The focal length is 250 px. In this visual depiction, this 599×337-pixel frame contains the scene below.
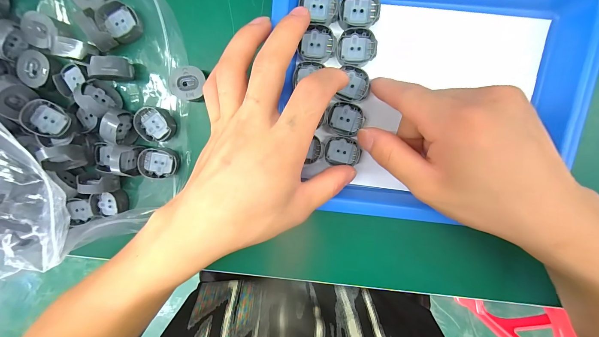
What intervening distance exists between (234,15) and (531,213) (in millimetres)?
232

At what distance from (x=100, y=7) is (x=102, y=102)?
0.069 metres

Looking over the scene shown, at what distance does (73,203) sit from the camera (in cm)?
22.0

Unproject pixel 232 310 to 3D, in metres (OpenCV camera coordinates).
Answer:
(-0.064, 0.136, 0.243)

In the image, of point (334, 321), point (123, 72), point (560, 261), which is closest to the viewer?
point (560, 261)

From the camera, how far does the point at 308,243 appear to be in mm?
292

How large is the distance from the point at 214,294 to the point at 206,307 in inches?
0.54

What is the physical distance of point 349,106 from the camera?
0.642ft

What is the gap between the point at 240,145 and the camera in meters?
0.147

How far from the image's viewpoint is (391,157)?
16.1 cm

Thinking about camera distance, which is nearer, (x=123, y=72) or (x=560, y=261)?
(x=560, y=261)

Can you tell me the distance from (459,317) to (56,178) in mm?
1297

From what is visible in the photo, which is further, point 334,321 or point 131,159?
point 334,321

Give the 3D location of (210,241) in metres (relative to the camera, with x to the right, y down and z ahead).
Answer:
(-0.053, 0.043, 0.151)

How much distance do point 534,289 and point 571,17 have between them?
0.205m

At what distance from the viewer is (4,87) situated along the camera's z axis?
16.9cm

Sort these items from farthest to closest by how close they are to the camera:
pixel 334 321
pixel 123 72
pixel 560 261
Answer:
pixel 334 321 > pixel 123 72 > pixel 560 261

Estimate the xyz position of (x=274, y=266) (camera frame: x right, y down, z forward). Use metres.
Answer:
(-0.028, 0.108, 0.280)

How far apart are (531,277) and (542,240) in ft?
0.358

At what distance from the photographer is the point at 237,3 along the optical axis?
7.76 inches

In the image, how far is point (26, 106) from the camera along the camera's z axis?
0.184 m

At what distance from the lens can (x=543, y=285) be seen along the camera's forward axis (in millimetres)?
204
